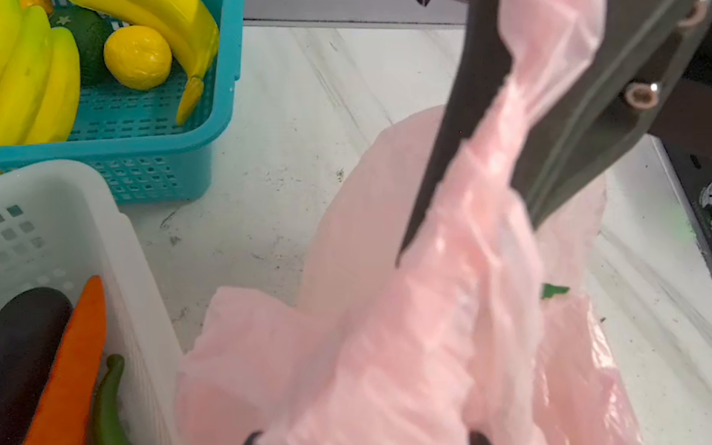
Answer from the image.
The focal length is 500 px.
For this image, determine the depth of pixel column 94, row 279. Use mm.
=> about 351 mm
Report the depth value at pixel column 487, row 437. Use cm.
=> about 8.2 cm
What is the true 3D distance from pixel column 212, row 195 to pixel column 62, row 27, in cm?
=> about 20.2 cm
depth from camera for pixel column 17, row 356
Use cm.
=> about 31.2 cm
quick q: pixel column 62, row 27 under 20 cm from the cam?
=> no
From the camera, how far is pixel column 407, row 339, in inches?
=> about 2.8 in
